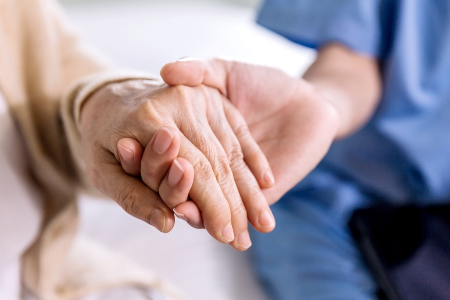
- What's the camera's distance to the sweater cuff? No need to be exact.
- 0.36 m
